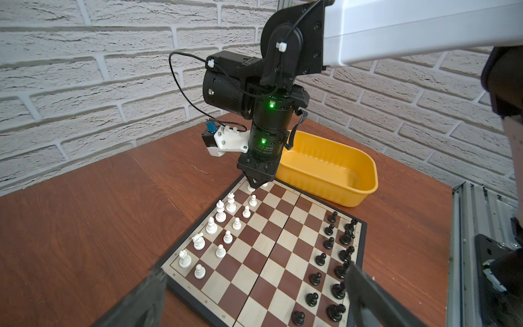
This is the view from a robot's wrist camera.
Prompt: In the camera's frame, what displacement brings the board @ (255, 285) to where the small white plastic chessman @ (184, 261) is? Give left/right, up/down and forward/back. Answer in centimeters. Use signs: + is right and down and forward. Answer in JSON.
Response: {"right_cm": -11.0, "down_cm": -3.3, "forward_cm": 0.3}

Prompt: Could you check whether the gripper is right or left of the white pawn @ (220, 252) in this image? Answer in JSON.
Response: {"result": "right"}

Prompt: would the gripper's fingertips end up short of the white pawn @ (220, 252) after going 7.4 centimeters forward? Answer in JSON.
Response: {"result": true}

